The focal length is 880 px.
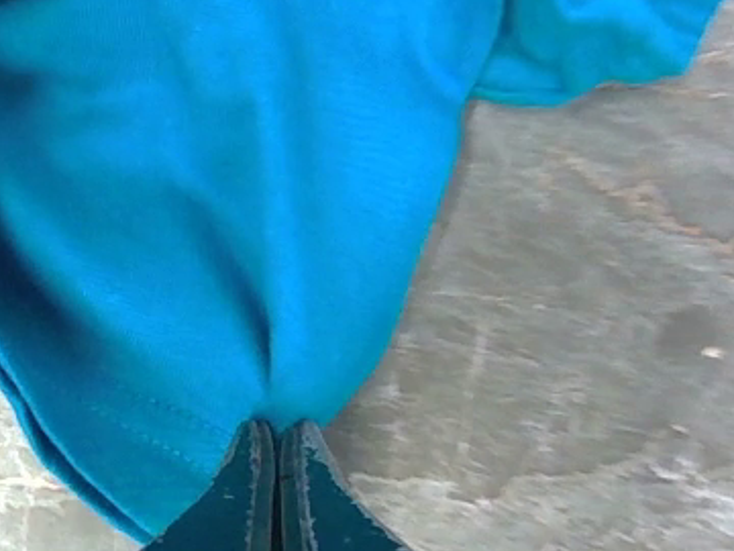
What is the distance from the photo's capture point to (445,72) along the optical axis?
0.551ft

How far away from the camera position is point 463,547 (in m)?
0.17

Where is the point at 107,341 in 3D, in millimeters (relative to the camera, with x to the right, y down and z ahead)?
(-48, 12, 157)

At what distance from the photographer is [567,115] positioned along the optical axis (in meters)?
0.18

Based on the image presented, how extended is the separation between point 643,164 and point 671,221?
0.042 feet

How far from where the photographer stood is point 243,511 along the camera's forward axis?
10.0cm

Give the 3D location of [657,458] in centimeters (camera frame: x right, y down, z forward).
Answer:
(5.8, 3.7, 18.1)

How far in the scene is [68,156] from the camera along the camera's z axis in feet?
0.52

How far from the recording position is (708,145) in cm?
18.4

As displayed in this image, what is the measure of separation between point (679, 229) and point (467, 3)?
62mm

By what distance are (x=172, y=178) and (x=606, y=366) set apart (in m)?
0.09

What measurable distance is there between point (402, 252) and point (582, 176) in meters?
0.04

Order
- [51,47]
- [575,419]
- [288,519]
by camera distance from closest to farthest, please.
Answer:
[288,519] → [51,47] → [575,419]

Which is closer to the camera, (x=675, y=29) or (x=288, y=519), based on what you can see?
(x=288, y=519)

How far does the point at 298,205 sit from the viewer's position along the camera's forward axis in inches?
6.32

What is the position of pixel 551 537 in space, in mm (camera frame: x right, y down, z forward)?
(37, 53, 177)

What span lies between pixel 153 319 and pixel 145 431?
0.02 metres

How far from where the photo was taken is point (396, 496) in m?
0.17

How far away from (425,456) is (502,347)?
0.086 feet

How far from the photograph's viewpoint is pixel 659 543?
180 millimetres

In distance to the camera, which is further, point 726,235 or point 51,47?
point 726,235

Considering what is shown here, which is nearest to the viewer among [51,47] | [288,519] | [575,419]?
[288,519]

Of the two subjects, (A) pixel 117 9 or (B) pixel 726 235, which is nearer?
(A) pixel 117 9
